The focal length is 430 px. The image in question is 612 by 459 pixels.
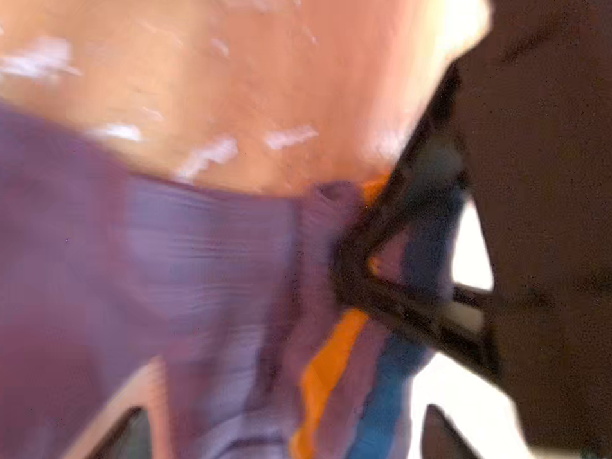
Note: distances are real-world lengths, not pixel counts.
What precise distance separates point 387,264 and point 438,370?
6.1cm

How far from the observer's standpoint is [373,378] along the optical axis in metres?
0.129

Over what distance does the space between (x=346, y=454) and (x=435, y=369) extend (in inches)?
2.22

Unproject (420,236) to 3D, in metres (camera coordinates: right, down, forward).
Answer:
(0.032, 0.001, 0.126)

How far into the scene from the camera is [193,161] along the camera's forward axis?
5.92 inches

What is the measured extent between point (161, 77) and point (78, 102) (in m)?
0.029

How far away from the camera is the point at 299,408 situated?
14.7 cm

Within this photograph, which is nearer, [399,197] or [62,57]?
[399,197]

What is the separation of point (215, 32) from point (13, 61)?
0.229 feet

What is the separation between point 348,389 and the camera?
0.438 ft

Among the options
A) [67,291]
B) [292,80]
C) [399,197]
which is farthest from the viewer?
[292,80]

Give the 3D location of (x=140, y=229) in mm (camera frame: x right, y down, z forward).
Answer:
(-57, -1, 145)

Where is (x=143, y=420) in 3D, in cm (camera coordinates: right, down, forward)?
(-3.5, 3.7, 9.4)

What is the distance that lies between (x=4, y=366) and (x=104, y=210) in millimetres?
53

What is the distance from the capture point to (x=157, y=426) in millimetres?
146

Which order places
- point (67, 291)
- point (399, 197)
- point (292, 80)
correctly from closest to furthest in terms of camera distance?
point (399, 197) < point (67, 291) < point (292, 80)

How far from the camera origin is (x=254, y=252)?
15.5 cm

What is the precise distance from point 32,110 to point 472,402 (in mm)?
187

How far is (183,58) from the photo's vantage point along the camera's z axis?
0.493 feet

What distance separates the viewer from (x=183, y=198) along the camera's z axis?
149 mm

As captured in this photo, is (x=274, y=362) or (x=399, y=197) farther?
(x=274, y=362)

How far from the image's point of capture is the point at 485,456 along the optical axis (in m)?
0.176
